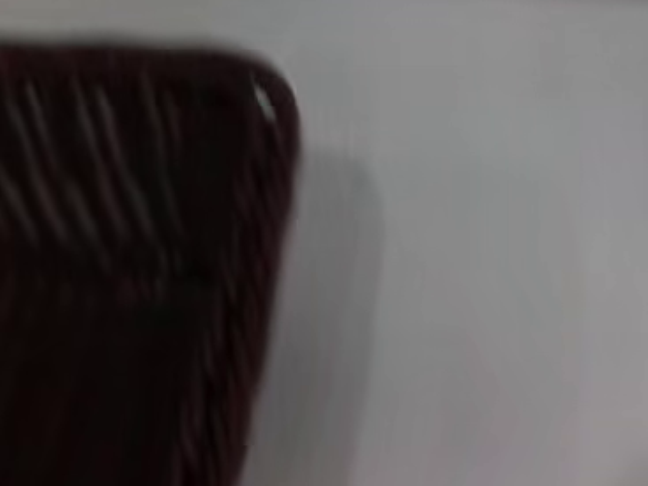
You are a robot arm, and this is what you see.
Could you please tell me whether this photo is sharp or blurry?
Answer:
It is quite blurry.
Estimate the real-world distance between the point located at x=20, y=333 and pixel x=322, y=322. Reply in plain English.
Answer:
As the crow flies, the point located at x=20, y=333 to pixel x=322, y=322 is 113 mm.
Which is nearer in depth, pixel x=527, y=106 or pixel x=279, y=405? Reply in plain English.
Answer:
Of the two, pixel x=527, y=106 and pixel x=279, y=405, the one nearest the camera is pixel x=279, y=405.
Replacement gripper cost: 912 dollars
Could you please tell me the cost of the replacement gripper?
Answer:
912 dollars
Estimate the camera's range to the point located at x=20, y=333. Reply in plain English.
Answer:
The point located at x=20, y=333 lies at roughly 409 mm from the camera.
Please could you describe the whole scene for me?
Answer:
A dark, glossy object with a rounded corner fills much of the left side, with pale streaks across its upper part. The rest of the view is a plain, light grey surface, with a soft shadow beside the object.
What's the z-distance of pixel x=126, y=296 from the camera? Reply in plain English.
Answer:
Looking through the camera, pixel x=126, y=296 is about 411 mm away.
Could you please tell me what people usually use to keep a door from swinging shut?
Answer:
A doorstop
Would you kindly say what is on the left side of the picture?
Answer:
It is a dark, brownish-black object with a rounded corner and a shiny surface, though exactly what it is isn't clear.
